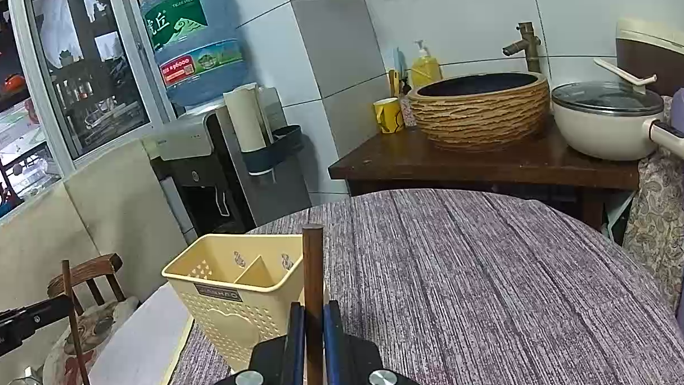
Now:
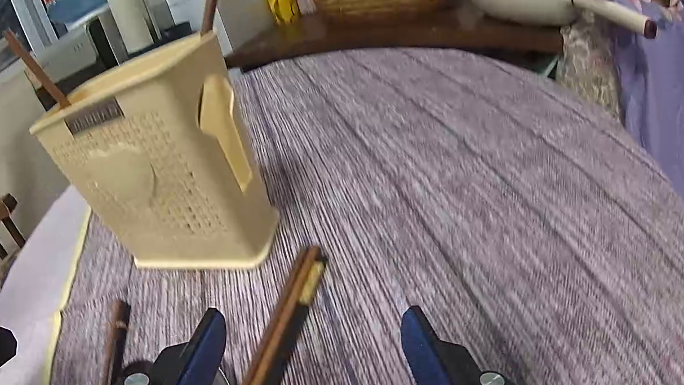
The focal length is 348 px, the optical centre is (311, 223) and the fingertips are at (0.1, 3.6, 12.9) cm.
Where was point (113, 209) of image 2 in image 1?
[222, 341]
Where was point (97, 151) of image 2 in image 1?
[217, 310]
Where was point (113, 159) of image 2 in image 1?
[230, 319]
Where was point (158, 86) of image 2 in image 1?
[269, 296]
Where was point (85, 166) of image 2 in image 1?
[206, 312]
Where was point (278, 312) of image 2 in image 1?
out of view
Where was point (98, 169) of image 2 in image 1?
[216, 319]
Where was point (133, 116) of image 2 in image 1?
[249, 304]
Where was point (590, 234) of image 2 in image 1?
out of view
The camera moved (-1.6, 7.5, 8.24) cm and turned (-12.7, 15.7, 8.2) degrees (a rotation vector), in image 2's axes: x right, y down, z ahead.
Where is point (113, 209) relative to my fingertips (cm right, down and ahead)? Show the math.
Same point in image 1: (222, 341)
Lens distortion: too large to triangulate
Estimated depth: about 23.0 cm
Right of the camera: about -14.8 cm
Down from the camera: about -1.1 cm
From the fingertips = (right, down, depth) - fingertips = (-14.8, -1.1, 23.0) - (0.1, 3.6, 12.9) = (-14.9, -4.7, 10.1) cm
Between the fingers? no
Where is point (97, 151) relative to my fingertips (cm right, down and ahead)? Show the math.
Same point in image 1: (217, 310)
Lens distortion: too large to triangulate
Estimated depth: about 18.6 cm
Right of the camera: about -13.6 cm
Down from the camera: about -4.5 cm
From the fingertips = (right, down, depth) - fingertips = (-13.6, -4.5, 18.6) - (0.1, 3.6, 12.9) = (-13.7, -8.1, 5.7) cm
Between the fingers? no
